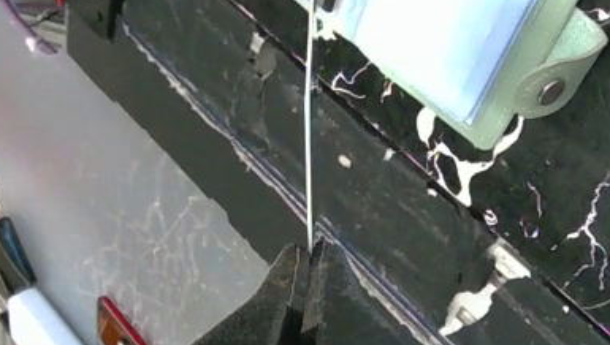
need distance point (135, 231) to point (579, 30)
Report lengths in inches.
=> approx. 14.6 inches
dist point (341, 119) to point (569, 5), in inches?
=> approx. 5.1 inches
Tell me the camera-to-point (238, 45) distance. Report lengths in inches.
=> approx. 14.3 inches
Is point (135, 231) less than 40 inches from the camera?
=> yes
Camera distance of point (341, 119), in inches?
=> approx. 12.7 inches
